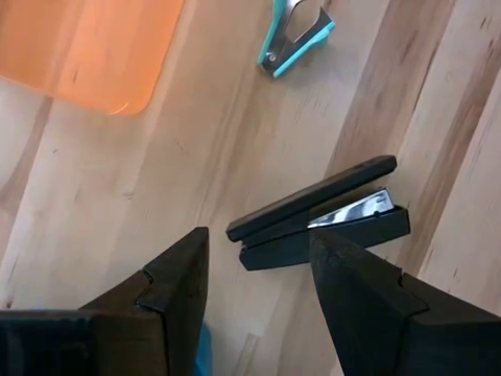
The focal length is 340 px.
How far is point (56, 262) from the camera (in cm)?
27.7
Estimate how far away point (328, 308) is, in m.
0.09
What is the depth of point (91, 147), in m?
0.27
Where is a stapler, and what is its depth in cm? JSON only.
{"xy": [363, 217], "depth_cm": 22.7}
